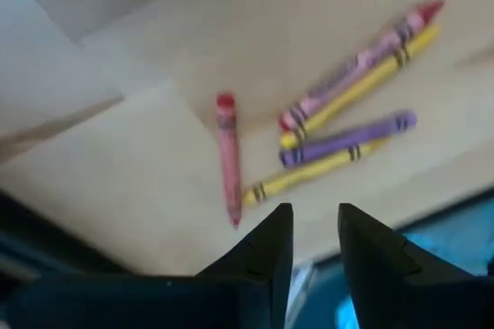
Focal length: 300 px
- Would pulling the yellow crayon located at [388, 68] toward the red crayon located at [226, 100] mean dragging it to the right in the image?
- No.
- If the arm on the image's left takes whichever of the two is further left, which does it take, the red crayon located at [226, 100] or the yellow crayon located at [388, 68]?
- The red crayon.
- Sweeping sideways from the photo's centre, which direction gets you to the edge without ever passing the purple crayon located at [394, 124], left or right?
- Left.
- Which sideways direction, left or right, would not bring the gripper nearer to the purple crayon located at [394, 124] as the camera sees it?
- Left.
